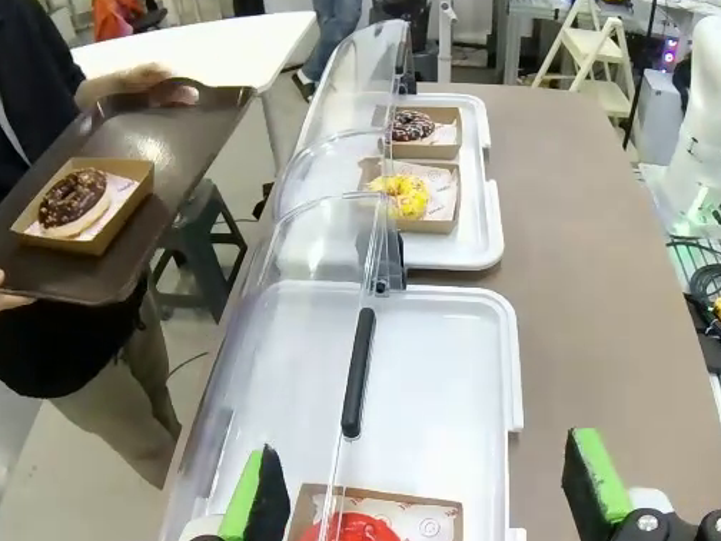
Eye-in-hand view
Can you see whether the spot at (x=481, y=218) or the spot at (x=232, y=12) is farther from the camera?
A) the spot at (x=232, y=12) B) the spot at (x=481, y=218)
A
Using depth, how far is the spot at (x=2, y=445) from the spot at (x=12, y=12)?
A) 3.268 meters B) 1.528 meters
B
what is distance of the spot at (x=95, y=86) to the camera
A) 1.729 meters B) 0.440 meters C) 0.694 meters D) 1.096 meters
C
